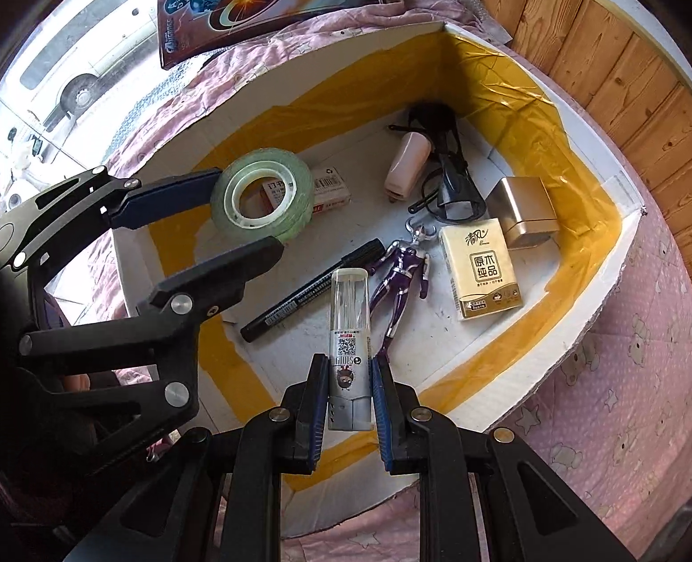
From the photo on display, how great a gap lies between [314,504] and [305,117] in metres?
0.26

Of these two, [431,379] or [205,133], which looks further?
[431,379]

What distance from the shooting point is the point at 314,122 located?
0.20m

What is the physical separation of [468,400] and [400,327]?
0.10 metres

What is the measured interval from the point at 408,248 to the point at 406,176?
0.198ft

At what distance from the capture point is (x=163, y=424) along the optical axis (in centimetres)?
5.2

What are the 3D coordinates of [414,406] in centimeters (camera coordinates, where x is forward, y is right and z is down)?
(8.4, 2.3, 4.2)

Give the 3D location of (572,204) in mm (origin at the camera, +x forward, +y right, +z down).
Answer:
(169, 196, -69)

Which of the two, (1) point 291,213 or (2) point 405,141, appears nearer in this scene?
(1) point 291,213

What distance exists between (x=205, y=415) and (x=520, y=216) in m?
0.24

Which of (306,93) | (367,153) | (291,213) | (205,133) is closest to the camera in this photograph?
(291,213)

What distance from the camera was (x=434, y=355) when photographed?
204mm

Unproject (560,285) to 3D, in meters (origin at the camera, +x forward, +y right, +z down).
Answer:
(0.155, 0.156, 0.002)

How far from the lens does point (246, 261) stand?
9.4 cm

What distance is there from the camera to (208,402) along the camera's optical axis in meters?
0.12

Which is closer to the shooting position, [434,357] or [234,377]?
[234,377]

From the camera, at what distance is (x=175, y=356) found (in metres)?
0.07

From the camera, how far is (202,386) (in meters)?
0.12

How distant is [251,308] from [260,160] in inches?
5.64

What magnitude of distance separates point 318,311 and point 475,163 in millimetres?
213

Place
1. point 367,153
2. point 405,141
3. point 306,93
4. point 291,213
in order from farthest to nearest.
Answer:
point 367,153 > point 405,141 > point 306,93 > point 291,213

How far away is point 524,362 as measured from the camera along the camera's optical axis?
4.18 inches

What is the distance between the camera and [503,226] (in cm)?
20.0
